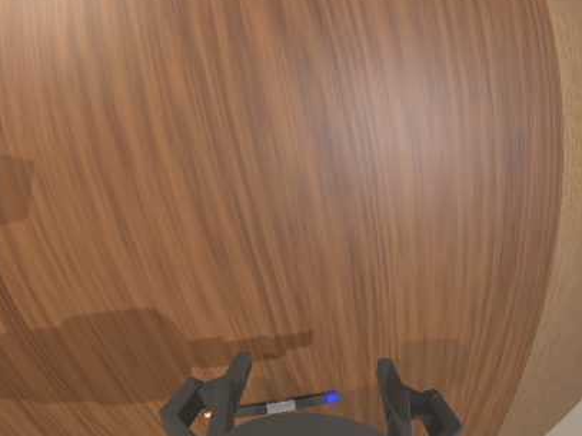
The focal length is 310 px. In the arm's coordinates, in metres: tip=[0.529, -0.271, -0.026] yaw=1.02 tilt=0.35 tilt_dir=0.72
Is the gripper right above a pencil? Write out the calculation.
Pencil: at (283, 405)
Spot straight below the gripper: (297, 329)
Offset right in the picture ≈ -0.011 m
Offset up in the picture ≈ -0.060 m
Picture right, in the arm's axes = (cos(yaw), sin(yaw)) = (cos(1.02), sin(1.02)) = (0.523, 0.852)
Picture up, in the arm's axes = (-sin(yaw), cos(yaw)) = (-0.852, 0.523)
Move = offset right · picture right + offset up · picture up = -0.011 · (0.523, 0.852) + (-0.060) · (-0.852, 0.523) = (0.045, -0.041) m
New position = tip + move = (0.529, -0.271) + (0.045, -0.041) = (0.574, -0.312) m
Length of the move = √(0.045² + (-0.041)²) = 0.061 m
Lined up (within 0.02 m)? 0.061 ≥ 0.02, so no
